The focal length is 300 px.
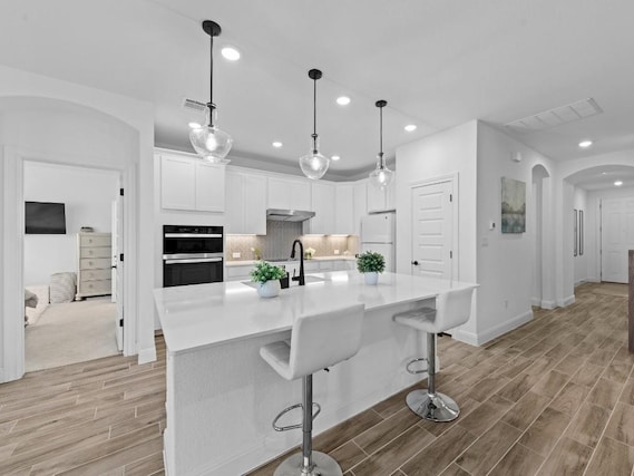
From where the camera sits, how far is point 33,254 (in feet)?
20.6

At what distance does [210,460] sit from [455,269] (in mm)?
3276

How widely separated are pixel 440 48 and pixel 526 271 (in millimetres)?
3671

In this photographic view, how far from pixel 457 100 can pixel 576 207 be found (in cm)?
678

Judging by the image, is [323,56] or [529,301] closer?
[323,56]

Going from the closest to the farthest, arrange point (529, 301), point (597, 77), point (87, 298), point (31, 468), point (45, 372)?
point (31, 468)
point (597, 77)
point (45, 372)
point (529, 301)
point (87, 298)

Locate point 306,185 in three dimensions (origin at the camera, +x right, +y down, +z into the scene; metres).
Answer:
(-0.18, -0.99, 5.63)

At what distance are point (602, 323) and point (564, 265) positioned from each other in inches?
50.8

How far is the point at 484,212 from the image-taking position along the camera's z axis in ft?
11.9

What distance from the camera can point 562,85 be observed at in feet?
8.67

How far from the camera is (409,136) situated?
4.13 m

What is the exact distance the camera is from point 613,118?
3.33 m

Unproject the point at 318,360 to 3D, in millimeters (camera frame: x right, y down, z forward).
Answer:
(8, 602, 1457)

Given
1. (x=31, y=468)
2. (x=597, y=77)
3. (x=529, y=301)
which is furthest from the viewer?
(x=529, y=301)

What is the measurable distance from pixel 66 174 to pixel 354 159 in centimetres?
617

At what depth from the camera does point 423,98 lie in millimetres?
3001

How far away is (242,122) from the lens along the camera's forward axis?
3.69 meters

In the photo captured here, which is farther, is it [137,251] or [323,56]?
[137,251]

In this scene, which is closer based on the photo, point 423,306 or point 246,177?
point 423,306

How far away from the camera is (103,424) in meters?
2.17

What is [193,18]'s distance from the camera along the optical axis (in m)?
1.95

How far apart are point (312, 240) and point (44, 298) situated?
5.21 metres

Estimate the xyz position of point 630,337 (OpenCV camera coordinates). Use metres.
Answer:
(3.61, 1.14, 3.27)
